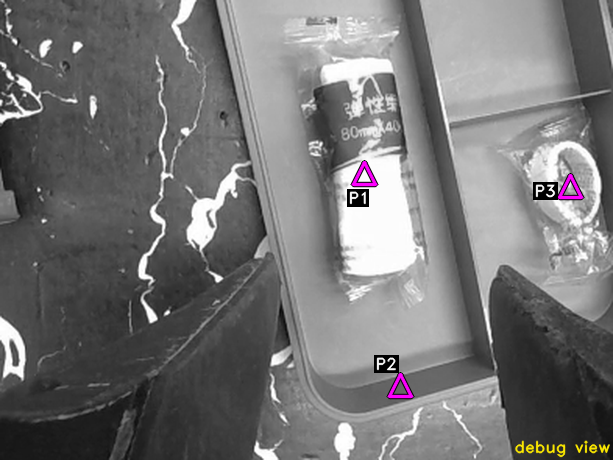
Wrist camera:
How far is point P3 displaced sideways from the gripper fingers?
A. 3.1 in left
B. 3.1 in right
B. 3.1 in right
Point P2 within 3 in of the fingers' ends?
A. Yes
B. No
B. No
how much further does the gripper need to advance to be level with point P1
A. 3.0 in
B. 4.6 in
A. 3.0 in
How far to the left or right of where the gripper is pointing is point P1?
0.3 in left
